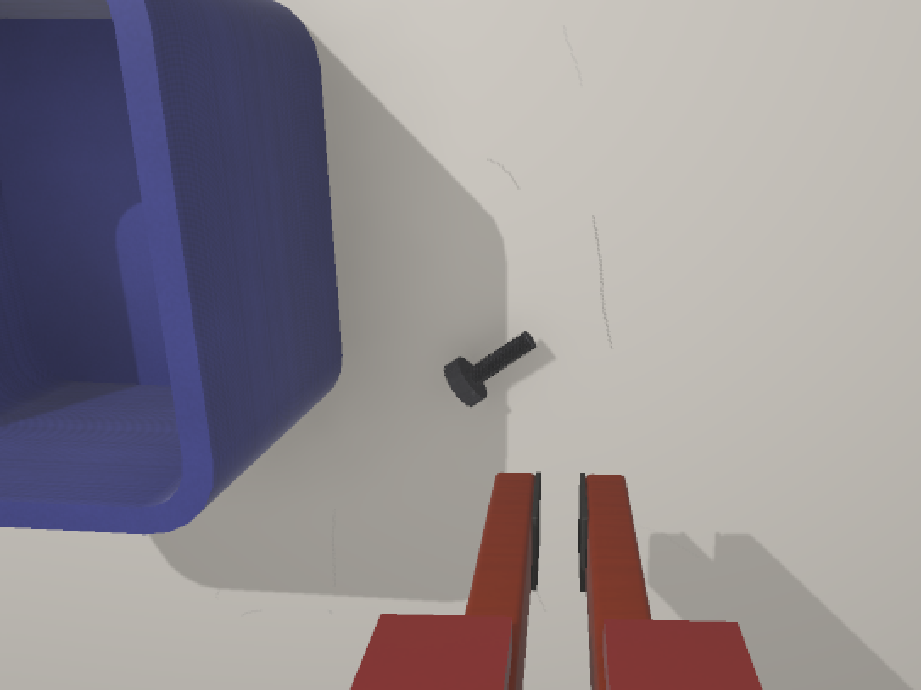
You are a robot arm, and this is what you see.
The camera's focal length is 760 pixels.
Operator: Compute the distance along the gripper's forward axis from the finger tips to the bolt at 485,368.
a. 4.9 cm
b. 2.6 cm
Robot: a. 4.9 cm
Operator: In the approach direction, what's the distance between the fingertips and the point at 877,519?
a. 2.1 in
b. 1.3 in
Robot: a. 2.1 in
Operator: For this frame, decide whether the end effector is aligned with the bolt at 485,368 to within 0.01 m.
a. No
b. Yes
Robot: a. No
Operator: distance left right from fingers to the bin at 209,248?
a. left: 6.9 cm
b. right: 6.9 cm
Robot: a. left: 6.9 cm
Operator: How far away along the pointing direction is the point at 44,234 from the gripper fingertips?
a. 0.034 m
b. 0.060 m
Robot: b. 0.060 m
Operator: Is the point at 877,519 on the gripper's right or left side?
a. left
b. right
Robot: b. right
